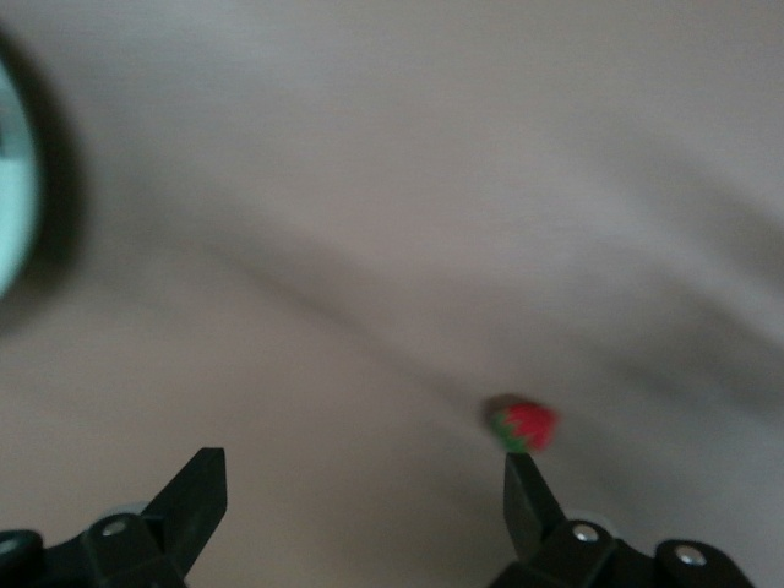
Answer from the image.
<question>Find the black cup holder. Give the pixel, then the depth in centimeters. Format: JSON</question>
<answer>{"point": null, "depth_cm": null}</answer>
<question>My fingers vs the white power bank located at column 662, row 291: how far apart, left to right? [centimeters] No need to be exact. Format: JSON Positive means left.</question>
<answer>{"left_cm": null}</answer>
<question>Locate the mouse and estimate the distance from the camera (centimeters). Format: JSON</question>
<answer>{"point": null, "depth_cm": null}</answer>
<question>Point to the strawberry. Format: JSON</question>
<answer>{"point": [527, 425]}</answer>
